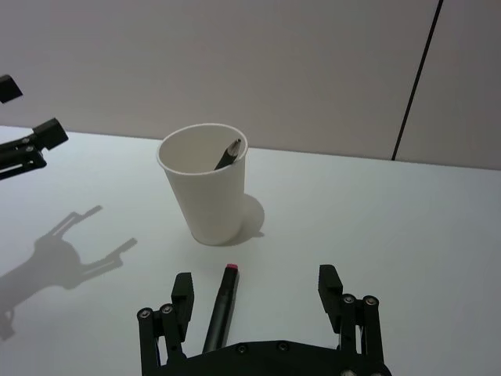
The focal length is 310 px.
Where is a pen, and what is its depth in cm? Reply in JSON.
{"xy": [230, 154], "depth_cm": 26.1}
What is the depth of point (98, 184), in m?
0.444
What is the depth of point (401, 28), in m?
0.327
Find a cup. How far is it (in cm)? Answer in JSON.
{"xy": [209, 195], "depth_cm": 27.9}
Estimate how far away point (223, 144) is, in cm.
32.3
